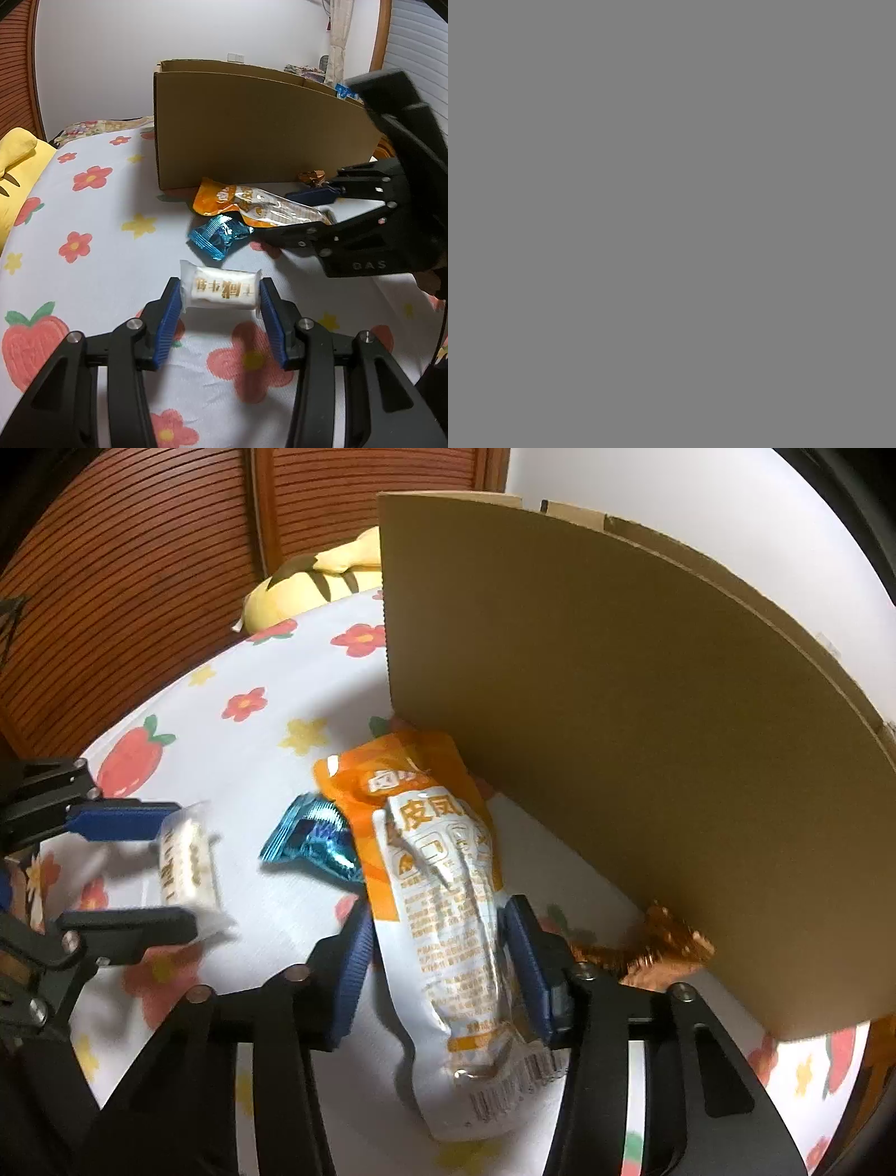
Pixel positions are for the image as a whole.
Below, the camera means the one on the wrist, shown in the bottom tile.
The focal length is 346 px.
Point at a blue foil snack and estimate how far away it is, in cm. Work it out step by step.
Pixel: (313, 841)
Edge pixels: (311, 862), (326, 799)
Size in pixels = √((326 − 311)² + (862 − 799)²) = 65 px
True size ≈ 2.5 cm
Depth = focal length × true size ÷ size in pixels = 346 × 2.5 ÷ 65 = 13.3 cm
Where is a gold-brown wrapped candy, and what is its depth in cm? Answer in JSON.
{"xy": [662, 946], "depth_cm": 10.3}
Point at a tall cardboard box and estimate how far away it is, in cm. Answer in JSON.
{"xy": [616, 729], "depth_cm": 8.9}
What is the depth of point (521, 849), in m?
0.144
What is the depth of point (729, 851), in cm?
7.7
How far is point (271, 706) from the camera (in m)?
0.191
